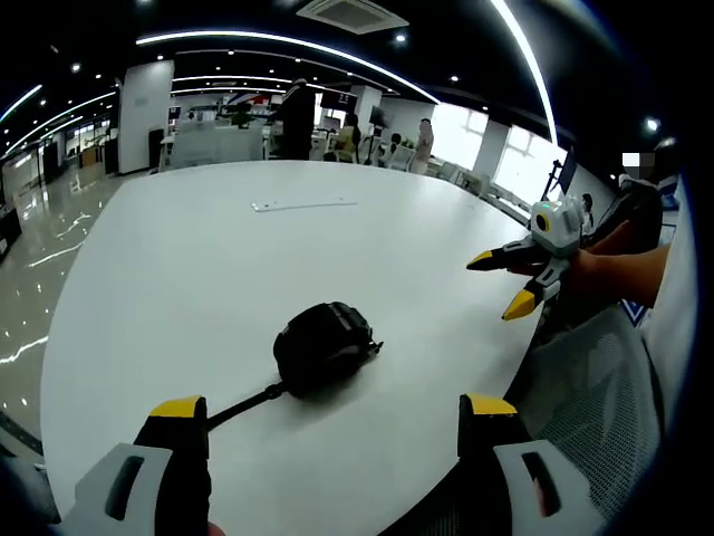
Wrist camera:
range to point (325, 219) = 51.3cm.
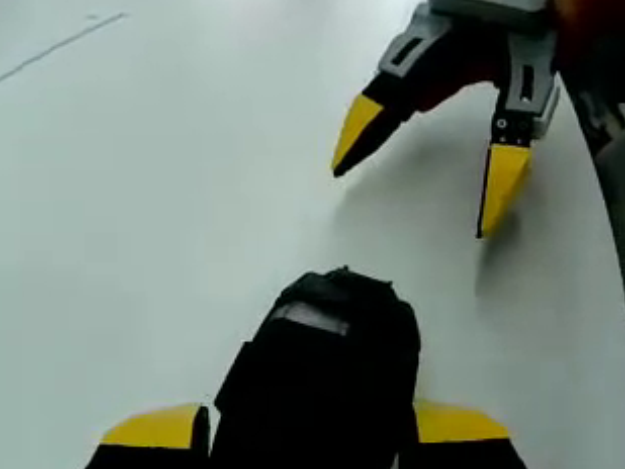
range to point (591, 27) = 24.8cm.
